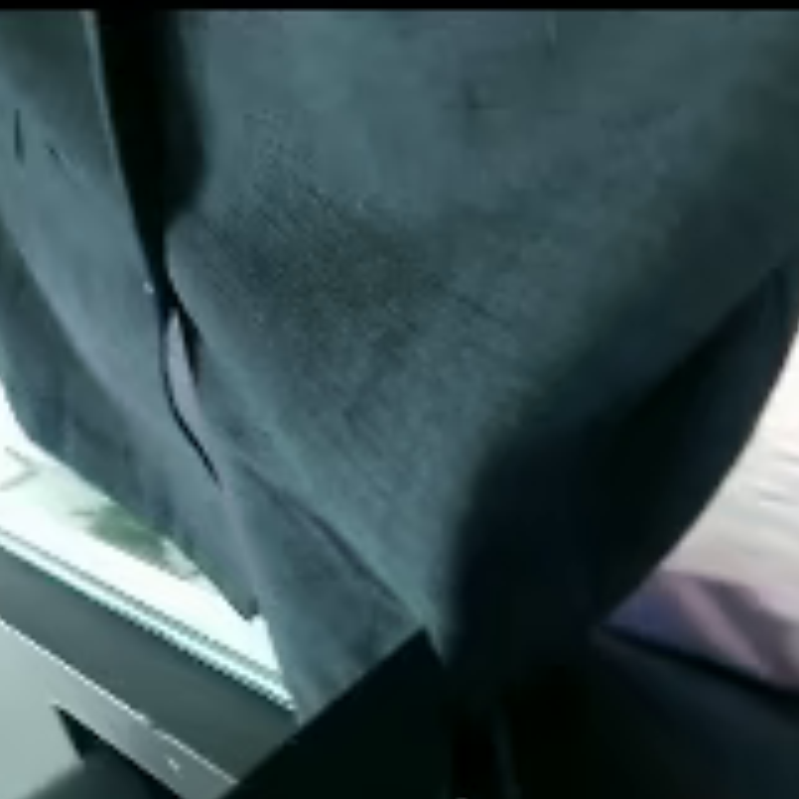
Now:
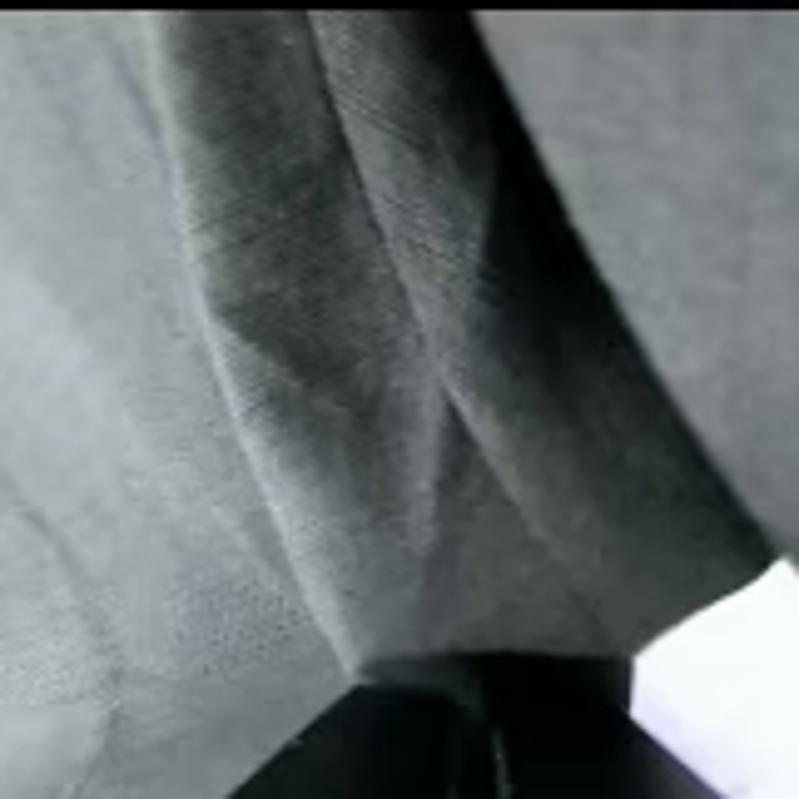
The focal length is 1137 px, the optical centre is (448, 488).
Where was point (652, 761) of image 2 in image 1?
on the gripper
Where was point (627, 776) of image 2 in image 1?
on the gripper
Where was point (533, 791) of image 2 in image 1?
on the gripper
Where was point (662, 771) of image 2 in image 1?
on the gripper
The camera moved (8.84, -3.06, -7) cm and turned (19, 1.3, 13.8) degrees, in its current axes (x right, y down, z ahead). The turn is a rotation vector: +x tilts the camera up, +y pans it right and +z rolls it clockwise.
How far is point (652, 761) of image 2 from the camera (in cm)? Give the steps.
Match in image 1: it moves with the camera, so can't triangulate
Estimated depth: about 14.4 cm
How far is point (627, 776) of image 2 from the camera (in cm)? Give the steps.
Match in image 1: it moves with the camera, so can't triangulate
Estimated depth: about 13.9 cm
